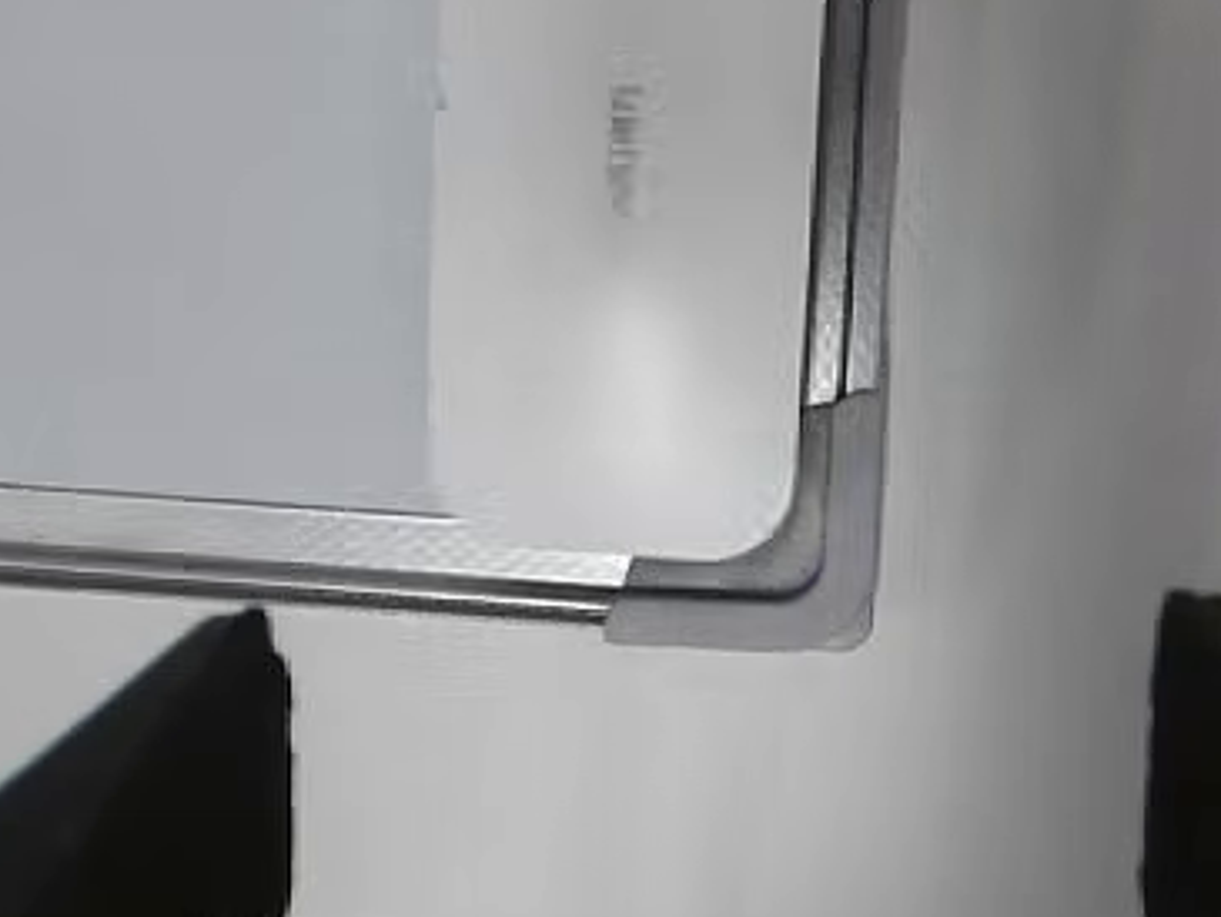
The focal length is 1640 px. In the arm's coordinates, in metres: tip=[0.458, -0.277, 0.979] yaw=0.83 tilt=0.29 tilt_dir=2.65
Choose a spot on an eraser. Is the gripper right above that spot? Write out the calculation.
Eraser: pixel (630, 148)
Where the gripper would land: (762, 376)
Error right in the image ~ -0.023 m
Error up in the image ~ 0.039 m
Image right, in the arm's axes = (cos(yaw), sin(yaw)) = (cos(0.83), sin(0.83)) = (0.675, 0.738)
Image up, in the arm's axes = (-sin(yaw), cos(yaw)) = (-0.738, 0.675)
Move = error right * image right + error up * image up = -0.023 * (0.675, 0.738) + 0.039 * (-0.738, 0.675) = (-0.044, 0.009) m
New position = tip + move = (0.458, -0.277) + (-0.044, 0.009) = (0.414, -0.268) m
Distance to move = sqrt((-0.044)**2 + 0.009**2) = 0.045 m
Lined up (within 0.02 m)? 0.045 >= 0.02, so no
